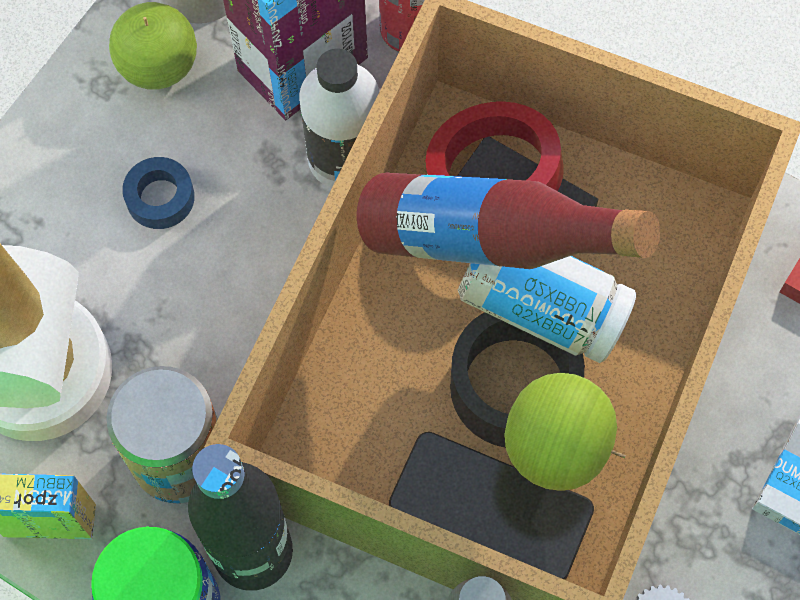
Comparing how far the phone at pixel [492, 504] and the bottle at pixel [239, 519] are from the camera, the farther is the phone.
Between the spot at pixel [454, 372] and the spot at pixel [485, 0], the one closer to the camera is the spot at pixel [454, 372].
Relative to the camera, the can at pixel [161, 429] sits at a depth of 1.092 meters.
